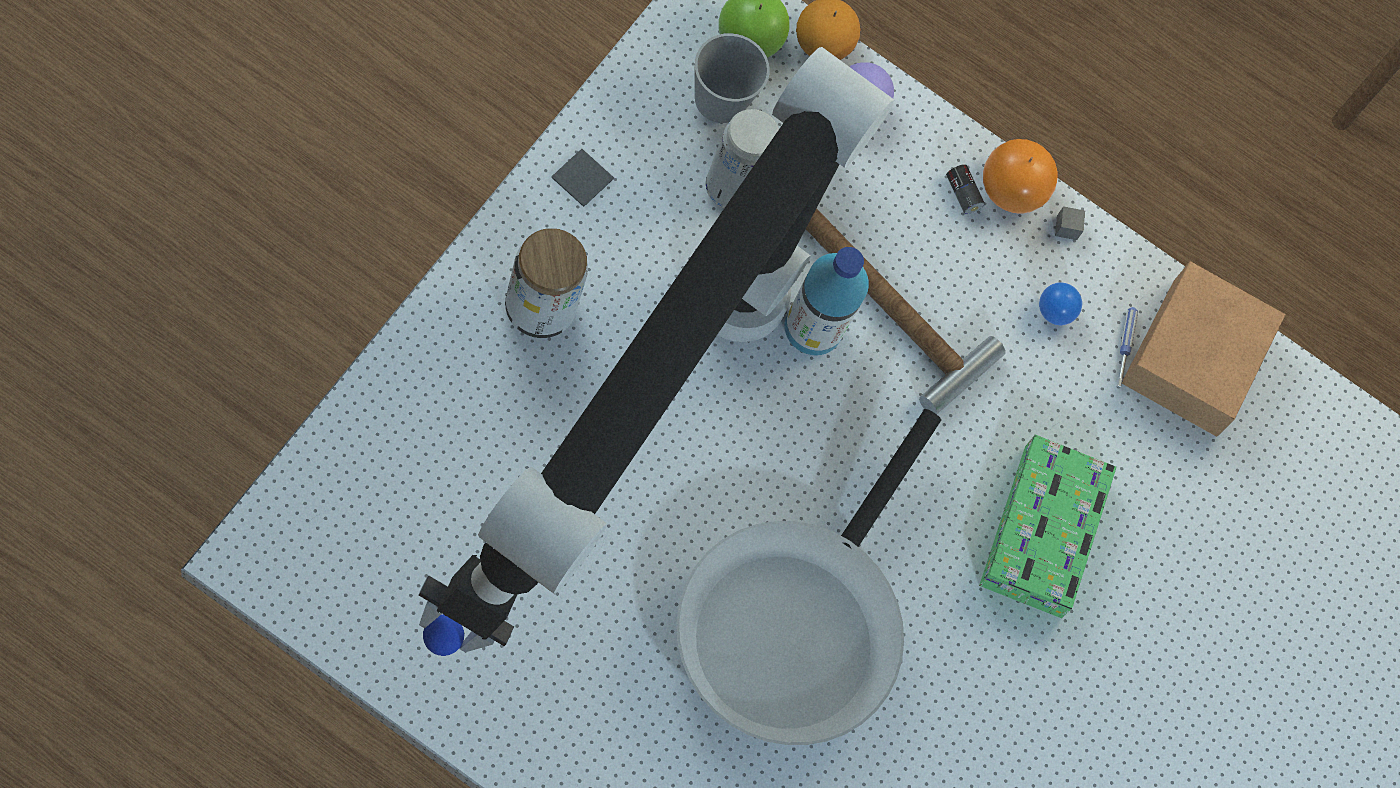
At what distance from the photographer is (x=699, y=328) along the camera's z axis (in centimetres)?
243.3

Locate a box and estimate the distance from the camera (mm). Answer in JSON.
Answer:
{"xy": [1048, 526], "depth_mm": 2837}

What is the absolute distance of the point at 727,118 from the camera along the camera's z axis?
297.4cm

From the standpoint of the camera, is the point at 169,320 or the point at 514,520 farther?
the point at 169,320

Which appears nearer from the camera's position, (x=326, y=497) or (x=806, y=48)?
(x=326, y=497)

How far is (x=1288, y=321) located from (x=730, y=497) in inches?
54.64

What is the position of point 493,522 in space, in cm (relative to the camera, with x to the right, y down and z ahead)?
(-18.4, 11.4, 236.4)

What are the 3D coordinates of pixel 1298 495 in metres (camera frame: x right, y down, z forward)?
(0.663, 0.112, 2.942)

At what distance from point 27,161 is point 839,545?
148.7 centimetres

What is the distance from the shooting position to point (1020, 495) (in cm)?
284.4

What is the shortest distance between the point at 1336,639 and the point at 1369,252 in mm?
1235

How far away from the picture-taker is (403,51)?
3.845 m

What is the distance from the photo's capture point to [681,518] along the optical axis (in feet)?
9.247

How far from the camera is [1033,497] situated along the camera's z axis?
284.6 centimetres

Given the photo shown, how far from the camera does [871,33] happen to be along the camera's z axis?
3.979m

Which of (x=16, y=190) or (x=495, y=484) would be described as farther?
(x=16, y=190)

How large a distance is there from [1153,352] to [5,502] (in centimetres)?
155.6

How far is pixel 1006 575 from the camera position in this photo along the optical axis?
281.0 centimetres
